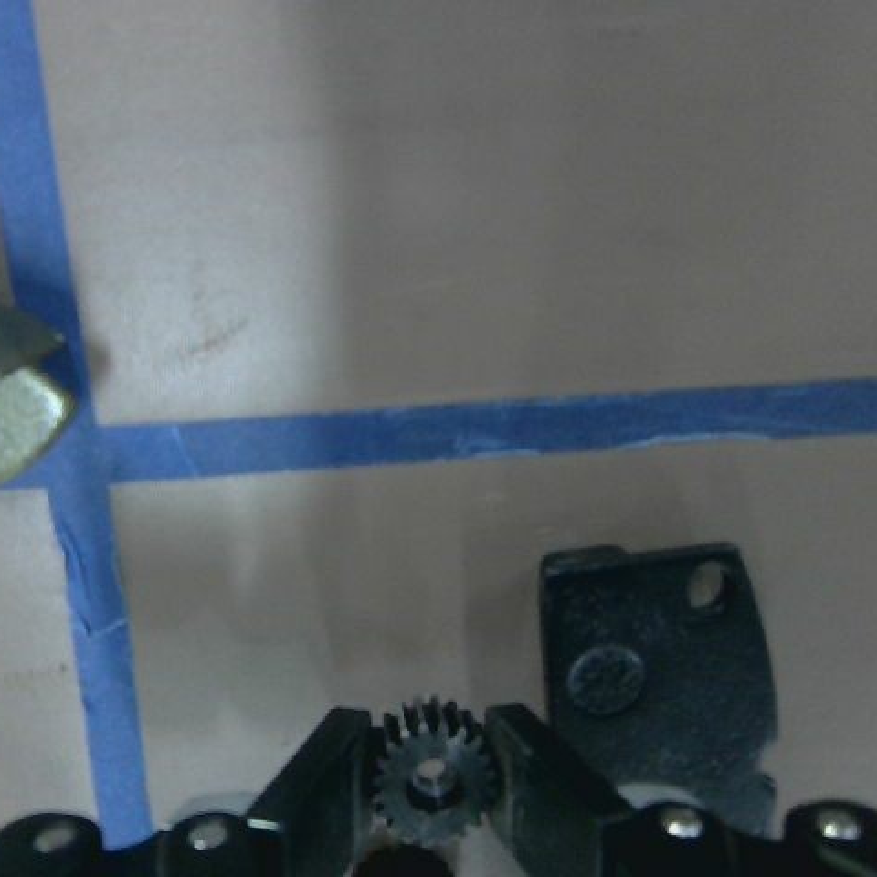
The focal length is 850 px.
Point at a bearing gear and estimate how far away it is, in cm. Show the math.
Position in the image: (437, 777)
Opposite edges: (379, 764), (496, 782)
Apparent span = sqrt((496 - 379)**2 + (782 - 764)**2) = 118 px
Real span ~ 1.8 cm
Distance = focal length * real span / apparent span = 850 * 1.8 / 118 = 13.0 cm
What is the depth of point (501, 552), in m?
0.15
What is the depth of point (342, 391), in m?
0.14
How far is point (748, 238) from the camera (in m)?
0.14
